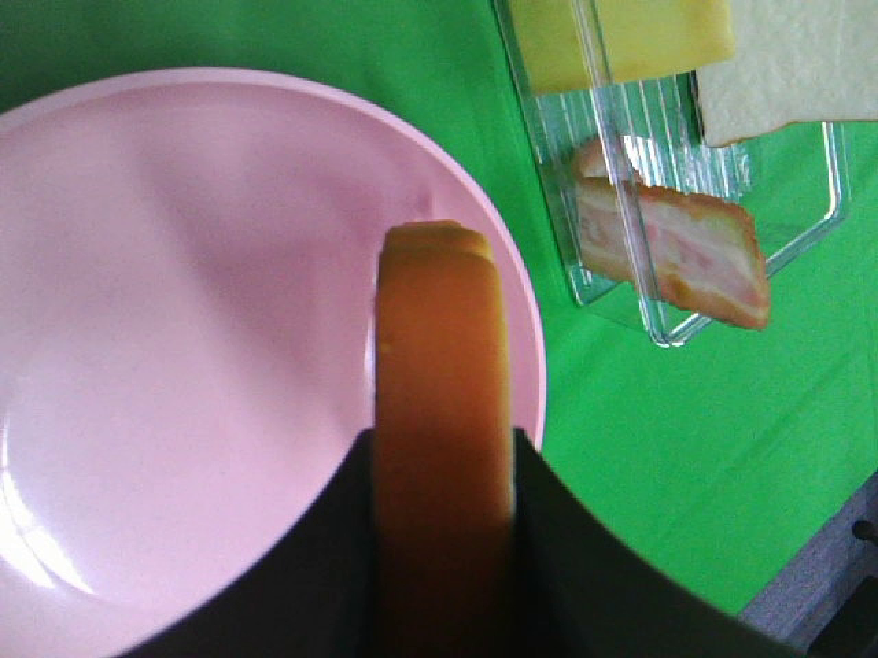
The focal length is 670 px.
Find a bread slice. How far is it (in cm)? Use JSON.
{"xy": [443, 499], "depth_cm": 8.4}
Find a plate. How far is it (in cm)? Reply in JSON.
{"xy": [196, 215], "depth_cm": 19.2}
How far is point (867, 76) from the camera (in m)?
0.26
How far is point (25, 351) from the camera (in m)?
0.17
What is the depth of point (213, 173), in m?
0.19
